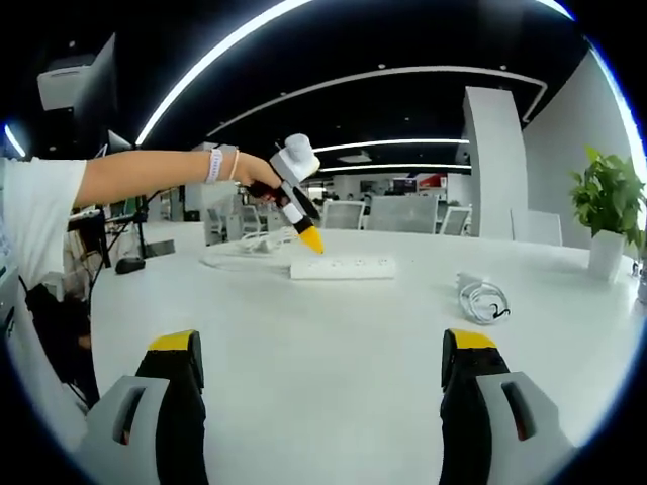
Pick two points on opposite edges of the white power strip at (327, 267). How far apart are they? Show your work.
Actual size ≈ 20.8 cm
Edges: (290, 268), (395, 266)
Apparent size = √((395 − 290)² + (268 − 266)²) = 105 px
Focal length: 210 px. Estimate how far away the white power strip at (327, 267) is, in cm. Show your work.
Depth = focal length × actual size ÷ apparent size = 210 × 20.8 ÷ 105 = 41.6 cm
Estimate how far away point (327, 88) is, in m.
2.66
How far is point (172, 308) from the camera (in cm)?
25.5
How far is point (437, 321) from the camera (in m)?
0.23
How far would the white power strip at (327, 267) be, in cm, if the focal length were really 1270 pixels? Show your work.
Depth = focal length × actual size ÷ apparent size = 1270 × 20.8 ÷ 105 = 251.6 cm
